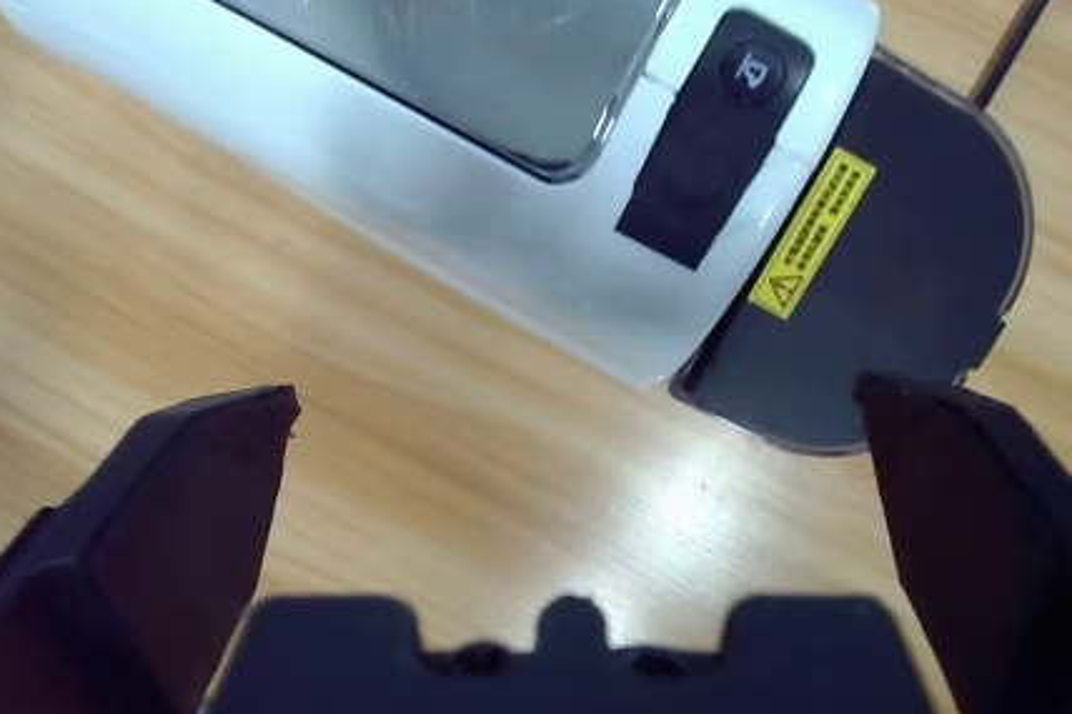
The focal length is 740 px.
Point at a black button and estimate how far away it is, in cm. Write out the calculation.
Pixel: (752, 71)
Edges: (753, 43), (753, 106)
Apparent span = 106 − 43 = 63 px
Real span ≈ 1.2 cm
Distance = focal length × real span / apparent span = 740 × 1.2 / 63 = 14.1 cm
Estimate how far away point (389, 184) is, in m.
0.169
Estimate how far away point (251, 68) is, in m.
0.159
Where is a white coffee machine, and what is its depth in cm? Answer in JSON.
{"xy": [376, 96], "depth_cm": 15.4}
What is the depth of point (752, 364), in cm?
20.4
